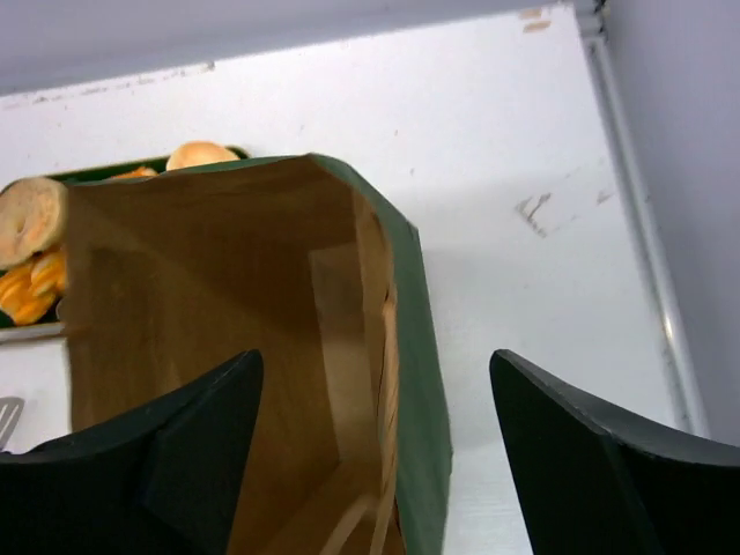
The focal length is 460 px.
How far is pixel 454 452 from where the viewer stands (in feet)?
1.37

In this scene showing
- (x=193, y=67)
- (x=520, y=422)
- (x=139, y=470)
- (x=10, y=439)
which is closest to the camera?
(x=139, y=470)

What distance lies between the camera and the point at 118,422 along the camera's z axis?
8.5 cm

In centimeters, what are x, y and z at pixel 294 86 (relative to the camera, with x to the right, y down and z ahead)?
(-10.2, -23.8, 54.2)

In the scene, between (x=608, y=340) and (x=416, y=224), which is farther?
(x=416, y=224)

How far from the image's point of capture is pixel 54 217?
45.8 centimetres

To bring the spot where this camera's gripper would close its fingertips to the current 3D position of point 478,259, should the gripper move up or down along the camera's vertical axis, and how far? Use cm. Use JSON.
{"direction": "up", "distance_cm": 4.4}

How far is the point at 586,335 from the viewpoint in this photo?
432 mm

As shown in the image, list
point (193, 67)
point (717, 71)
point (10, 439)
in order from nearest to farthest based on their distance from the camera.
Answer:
point (717, 71) → point (10, 439) → point (193, 67)

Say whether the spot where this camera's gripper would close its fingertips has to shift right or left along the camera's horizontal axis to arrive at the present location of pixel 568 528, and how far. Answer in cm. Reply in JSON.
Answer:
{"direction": "right", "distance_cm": 3.9}

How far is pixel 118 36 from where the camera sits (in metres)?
0.54

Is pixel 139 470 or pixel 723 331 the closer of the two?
pixel 139 470

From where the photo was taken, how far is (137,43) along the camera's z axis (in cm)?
54.9

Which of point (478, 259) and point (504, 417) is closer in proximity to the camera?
point (504, 417)

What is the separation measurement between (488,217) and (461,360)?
15.0cm

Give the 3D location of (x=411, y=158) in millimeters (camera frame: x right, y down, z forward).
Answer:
(35, -138, 500)

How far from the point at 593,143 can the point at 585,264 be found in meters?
0.14

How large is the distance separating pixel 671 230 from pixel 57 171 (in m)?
0.70

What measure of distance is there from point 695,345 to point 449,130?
0.33m

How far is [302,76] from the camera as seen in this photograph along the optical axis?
0.54 metres

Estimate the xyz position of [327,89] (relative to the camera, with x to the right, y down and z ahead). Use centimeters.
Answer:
(-6.1, -23.1, 53.5)

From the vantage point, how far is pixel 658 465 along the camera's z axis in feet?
0.20

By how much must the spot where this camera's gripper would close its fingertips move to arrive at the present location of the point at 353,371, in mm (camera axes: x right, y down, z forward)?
(-22, 58, 249)

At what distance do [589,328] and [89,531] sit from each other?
0.44 m

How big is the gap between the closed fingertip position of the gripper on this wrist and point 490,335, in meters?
0.31

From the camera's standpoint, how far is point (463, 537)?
1.314ft

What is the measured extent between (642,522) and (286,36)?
0.61 metres
